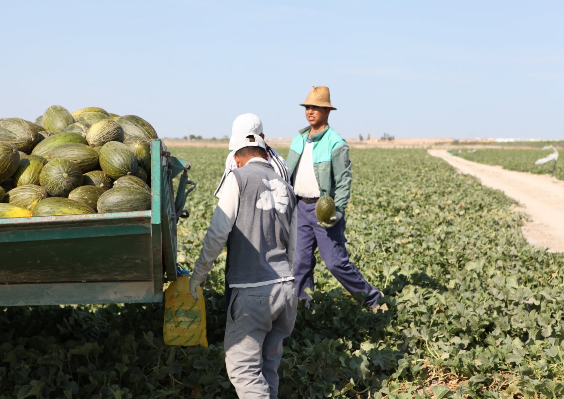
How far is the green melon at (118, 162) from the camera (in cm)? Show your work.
Endpoints: (99, 162), (137, 162)
Actual size ≈ 25.0 cm
Apparent size = 137 − 99 = 38 px
Focal length ≈ 550 px
Depth = focal length × actual size / apparent size = 550 × 25.0 / 38 = 361.8 cm
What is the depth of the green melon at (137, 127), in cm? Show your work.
Endpoints: (116, 121), (155, 130)
Actual size ≈ 31.7 cm
Apparent size = √((155 − 116)² + (130 − 121)²) = 40 px
Depth = focal length × actual size / apparent size = 550 × 31.7 / 40 = 435.9 cm
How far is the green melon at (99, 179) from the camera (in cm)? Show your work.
Endpoints: (82, 175), (112, 183)
Actual size ≈ 20.5 cm
Apparent size = √((112 − 82)² + (183 − 175)²) = 31 px
Depth = focal length × actual size / apparent size = 550 × 20.5 / 31 = 363.7 cm
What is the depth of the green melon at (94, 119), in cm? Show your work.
Endpoints: (76, 118), (109, 118)
Actual size ≈ 26.8 cm
Apparent size = 109 − 76 = 33 px
Depth = focal length × actual size / apparent size = 550 × 26.8 / 33 = 446.7 cm
